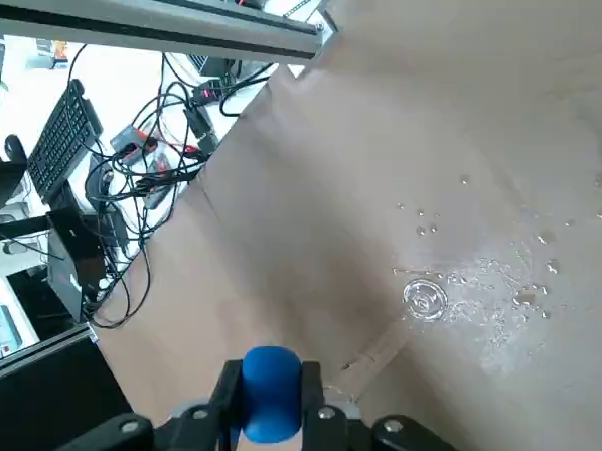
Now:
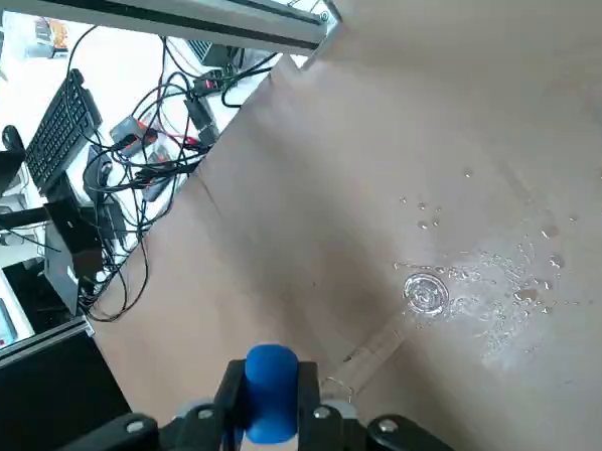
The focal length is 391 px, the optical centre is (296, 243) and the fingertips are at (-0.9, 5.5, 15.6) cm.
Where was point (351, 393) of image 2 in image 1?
[350, 400]
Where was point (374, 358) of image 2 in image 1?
[374, 365]
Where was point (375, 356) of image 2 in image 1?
[375, 362]
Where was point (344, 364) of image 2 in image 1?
[343, 372]
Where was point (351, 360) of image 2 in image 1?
[350, 368]
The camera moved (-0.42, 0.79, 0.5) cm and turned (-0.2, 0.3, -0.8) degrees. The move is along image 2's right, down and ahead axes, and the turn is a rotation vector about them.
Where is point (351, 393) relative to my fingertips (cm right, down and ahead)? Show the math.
Same point in image 1: (350, 400)
Lens distortion: small
Without the rotation = (350, 400) rotated by (0.2, -0.3, 0.8) degrees = (346, 399)
Shift in y = 399 - 393 = 6 px, too small to triangulate
Depth by eye: about 34.8 cm
Right of the camera = (x - centre x) * depth / focal length = (351 - 296) * 34.8 / 391 = 4.9 cm
Down from the camera = (y - centre y) * depth / focal length = (393 - 243) * 34.8 / 391 = 13.4 cm
From the fingertips = (right, down, depth) - fingertips = (4.9, 13.4, 34.8) - (-0.9, 5.5, 15.6) = (5.8, 7.9, 19.2) cm
Between the fingers? no
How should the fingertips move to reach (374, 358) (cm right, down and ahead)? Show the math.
Same point in image 1: (374, 365)
Lens distortion: small
Without the rotation = (374, 365) rotated by (0.2, -0.3, 0.8) degrees = (370, 364)
Shift in y = 364 - 358 = 6 px, too small to triangulate
Depth by eye: about 39.0 cm
Right of the camera: about 7.9 cm
Down from the camera: about 11.6 cm
From the fingertips = (right, down, depth) - fingertips = (7.9, 11.6, 39.0) - (-0.9, 5.5, 15.6) = (8.8, 6.1, 23.4) cm
Between the fingers? no
